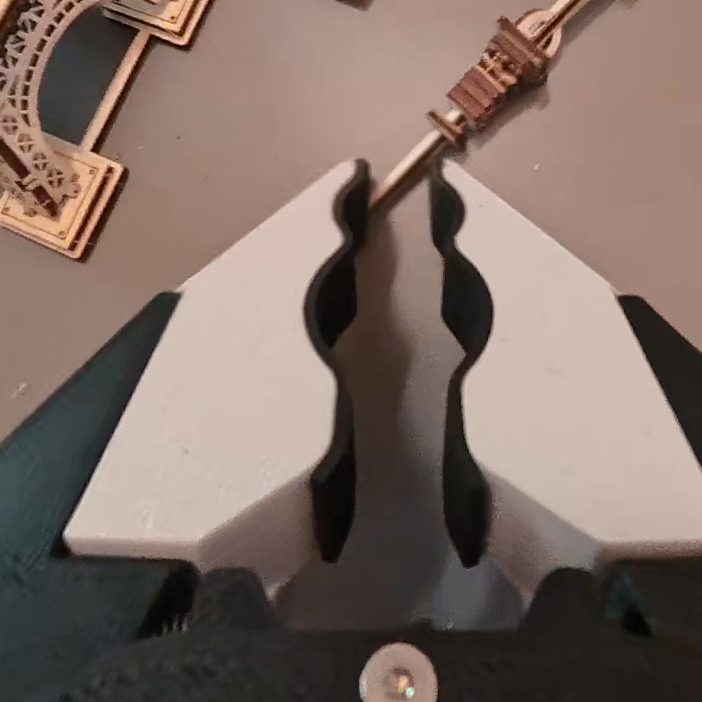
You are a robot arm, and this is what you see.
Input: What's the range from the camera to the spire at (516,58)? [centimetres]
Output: Measured from the camera, the spire at (516,58) is 13cm away.
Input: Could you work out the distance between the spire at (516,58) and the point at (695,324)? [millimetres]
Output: From the spire at (516,58) to the point at (695,324) it is 70mm.
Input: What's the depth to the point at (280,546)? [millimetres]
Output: In this image, the depth of the point at (280,546) is roughly 76mm.
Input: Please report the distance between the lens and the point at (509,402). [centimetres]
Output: The point at (509,402) lies at roughly 8cm from the camera.
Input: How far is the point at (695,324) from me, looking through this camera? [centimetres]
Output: The camera sees the point at (695,324) at a depth of 14cm.
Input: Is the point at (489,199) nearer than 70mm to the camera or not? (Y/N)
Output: N.
